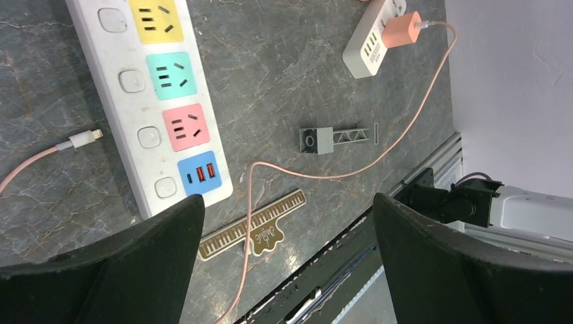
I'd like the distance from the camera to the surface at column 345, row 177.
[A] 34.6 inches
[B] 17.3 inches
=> B
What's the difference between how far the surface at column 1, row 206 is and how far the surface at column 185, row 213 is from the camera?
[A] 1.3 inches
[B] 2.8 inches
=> B
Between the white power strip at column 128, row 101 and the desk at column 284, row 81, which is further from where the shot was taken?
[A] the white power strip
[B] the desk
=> B
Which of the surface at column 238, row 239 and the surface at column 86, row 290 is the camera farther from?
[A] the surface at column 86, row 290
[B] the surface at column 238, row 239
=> B
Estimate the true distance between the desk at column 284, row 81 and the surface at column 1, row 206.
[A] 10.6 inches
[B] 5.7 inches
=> A
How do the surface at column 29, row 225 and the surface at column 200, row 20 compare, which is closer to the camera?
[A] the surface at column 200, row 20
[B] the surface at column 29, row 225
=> B
